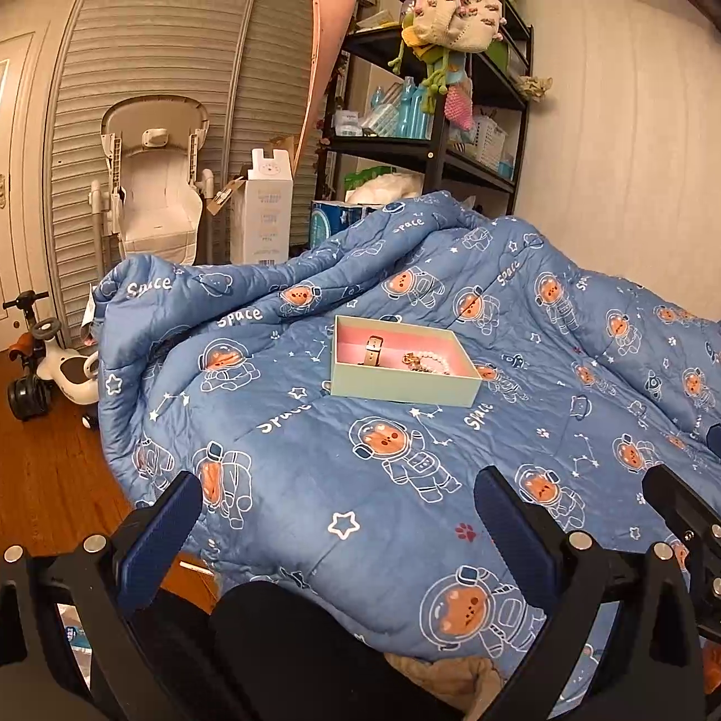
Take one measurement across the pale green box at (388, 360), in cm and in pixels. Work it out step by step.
Actual size ≈ 21.9 cm
Endpoints: (332, 355), (477, 370)
Apparent size = √((477 − 332)² + (370 − 355)²) = 146 px
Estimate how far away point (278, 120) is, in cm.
144.4
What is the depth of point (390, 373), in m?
0.418
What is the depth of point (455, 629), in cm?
19.5
